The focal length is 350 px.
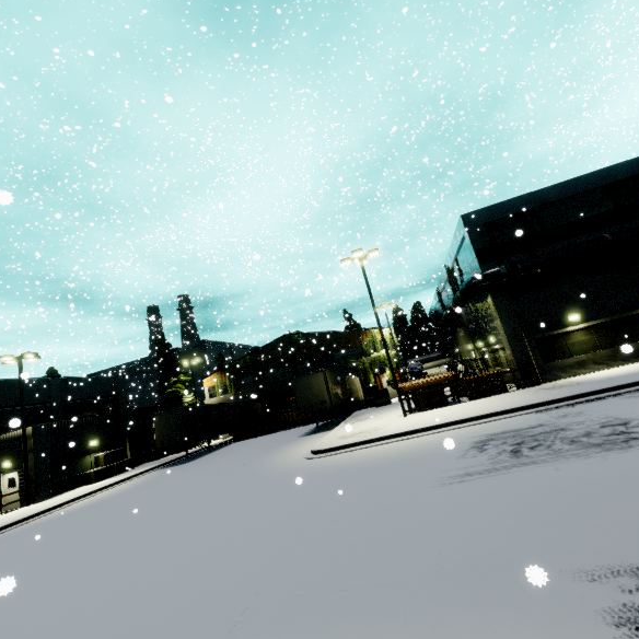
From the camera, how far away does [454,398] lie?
73.3 ft

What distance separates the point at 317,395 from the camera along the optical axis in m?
25.1

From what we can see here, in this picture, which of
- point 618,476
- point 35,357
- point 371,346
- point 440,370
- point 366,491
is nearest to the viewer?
point 618,476

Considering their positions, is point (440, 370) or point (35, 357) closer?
point (35, 357)

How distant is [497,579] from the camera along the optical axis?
462cm

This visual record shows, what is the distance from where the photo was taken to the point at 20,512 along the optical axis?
20942 millimetres

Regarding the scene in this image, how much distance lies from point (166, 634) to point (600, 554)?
20.2ft

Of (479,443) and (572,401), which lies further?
(572,401)

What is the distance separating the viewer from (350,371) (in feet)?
131

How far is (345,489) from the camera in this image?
10.1 metres

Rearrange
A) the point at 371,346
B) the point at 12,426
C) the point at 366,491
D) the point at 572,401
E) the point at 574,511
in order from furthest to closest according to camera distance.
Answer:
the point at 371,346
the point at 572,401
the point at 366,491
the point at 574,511
the point at 12,426

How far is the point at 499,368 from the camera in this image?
2531 centimetres

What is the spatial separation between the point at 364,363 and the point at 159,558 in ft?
105

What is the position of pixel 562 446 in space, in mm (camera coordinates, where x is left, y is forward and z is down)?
(-6259, 9023, 3297)

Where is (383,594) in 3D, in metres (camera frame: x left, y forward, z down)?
(-0.89, 4.91, 3.80)

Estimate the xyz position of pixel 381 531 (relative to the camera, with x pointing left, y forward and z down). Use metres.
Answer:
(-1.21, 6.89, 4.13)

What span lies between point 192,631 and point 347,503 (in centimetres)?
450

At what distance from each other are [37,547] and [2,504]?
45.3 feet

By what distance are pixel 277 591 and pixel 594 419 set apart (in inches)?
413

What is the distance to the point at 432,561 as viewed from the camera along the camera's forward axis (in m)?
5.39

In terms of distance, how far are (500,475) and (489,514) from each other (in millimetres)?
2075

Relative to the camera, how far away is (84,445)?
27647 mm

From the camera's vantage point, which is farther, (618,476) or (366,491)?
(366,491)
